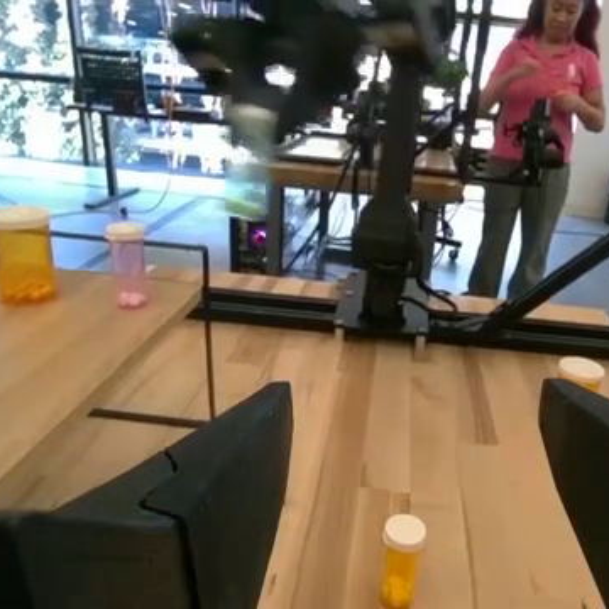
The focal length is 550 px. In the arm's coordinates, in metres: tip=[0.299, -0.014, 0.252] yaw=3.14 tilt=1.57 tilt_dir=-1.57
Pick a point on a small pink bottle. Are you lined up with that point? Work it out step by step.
Small pink bottle: pixel (126, 234)
Spot straight below the gripper: below the picture
Gap right in the picture ≈ -0.183 m
Gap up in the picture ≈ 0.300 m
Picture right, in the arm's axes = (cos(yaw), sin(yaw)) = (cos(3.14), sin(3.14)) = (-1.000, 0.002)
Picture up, in the arm's axes = (-sin(yaw), cos(yaw)) = (-0.002, -1.000)
Move = gap right × picture right + gap up × picture up = -0.183 × (-1.000, 0.002) + 0.300 × (-0.002, -1.000) = (0.182, -0.300) m
Target = tip + move = (0.299, -0.014) + (0.182, -0.300) = (0.481, -0.314) m
Length of the move = √(0.182² + (-0.300)²) = 0.351 m
Lined up (within 0.02 m)? 0.351 ≥ 0.02, so no
